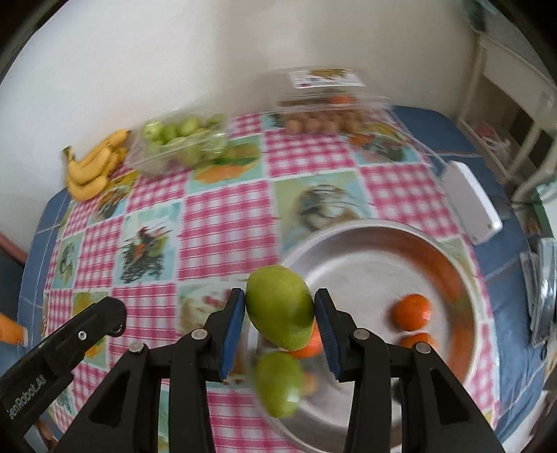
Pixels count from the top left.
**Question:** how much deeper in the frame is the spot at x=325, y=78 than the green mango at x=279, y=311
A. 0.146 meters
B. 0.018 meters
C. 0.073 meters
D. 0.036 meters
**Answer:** A

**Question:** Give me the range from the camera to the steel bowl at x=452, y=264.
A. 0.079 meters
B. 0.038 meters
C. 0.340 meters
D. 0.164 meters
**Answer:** D

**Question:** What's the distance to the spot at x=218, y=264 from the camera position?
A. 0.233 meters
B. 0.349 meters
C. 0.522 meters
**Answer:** A

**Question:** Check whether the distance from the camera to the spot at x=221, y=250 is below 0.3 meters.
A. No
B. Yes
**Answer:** B

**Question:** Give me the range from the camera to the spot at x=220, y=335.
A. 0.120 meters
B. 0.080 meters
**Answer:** B

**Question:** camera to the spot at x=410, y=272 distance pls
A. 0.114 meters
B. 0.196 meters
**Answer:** B

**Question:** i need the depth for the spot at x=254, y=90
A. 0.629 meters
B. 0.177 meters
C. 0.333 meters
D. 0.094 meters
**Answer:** C

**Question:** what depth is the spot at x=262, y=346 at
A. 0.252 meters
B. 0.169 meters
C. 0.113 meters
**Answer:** B

